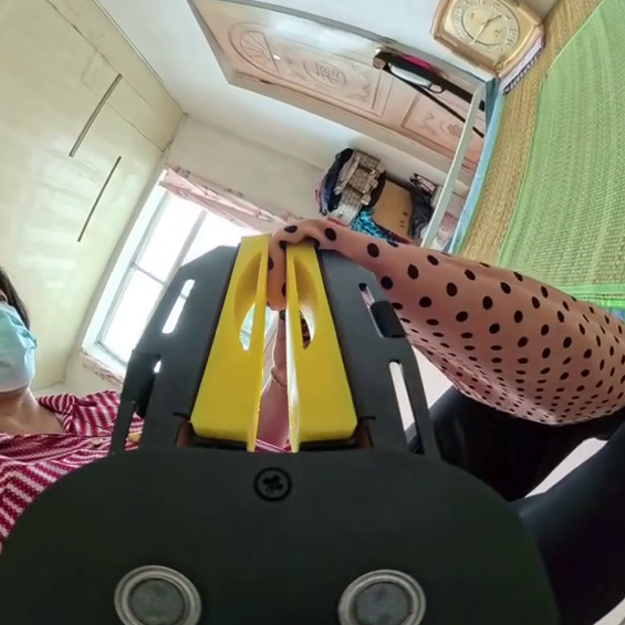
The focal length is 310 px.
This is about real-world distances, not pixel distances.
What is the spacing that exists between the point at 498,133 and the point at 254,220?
8.263 ft

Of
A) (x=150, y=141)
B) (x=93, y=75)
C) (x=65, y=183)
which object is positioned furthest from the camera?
(x=150, y=141)

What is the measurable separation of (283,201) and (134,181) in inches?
68.81

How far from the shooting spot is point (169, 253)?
343.4cm

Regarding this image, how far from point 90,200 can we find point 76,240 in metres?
0.457

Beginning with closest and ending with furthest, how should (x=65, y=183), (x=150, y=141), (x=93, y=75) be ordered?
(x=93, y=75) → (x=65, y=183) → (x=150, y=141)

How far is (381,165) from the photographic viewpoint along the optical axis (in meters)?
2.305

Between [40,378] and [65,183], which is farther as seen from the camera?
[40,378]

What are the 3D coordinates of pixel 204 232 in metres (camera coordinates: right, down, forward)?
(-1.265, -0.909, 3.381)

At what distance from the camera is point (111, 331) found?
3578 mm

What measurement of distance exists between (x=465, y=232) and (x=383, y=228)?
5.176ft

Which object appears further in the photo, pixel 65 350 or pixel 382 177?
pixel 65 350

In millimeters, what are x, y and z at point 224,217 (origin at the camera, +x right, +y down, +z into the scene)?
(-928, -988, 3057)

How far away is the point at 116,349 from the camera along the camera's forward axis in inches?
141.07

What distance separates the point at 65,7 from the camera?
3.179ft

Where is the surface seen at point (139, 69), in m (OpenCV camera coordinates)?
(-1.601, -2.249, 2.003)

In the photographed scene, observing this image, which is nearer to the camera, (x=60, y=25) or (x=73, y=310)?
(x=60, y=25)

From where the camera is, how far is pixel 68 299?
9.225ft

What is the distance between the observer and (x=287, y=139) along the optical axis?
2726mm

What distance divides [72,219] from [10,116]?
1.259 metres

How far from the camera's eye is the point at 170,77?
88.26 inches

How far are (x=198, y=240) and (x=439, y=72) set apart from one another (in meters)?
3.034

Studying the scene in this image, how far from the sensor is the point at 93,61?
1515 mm
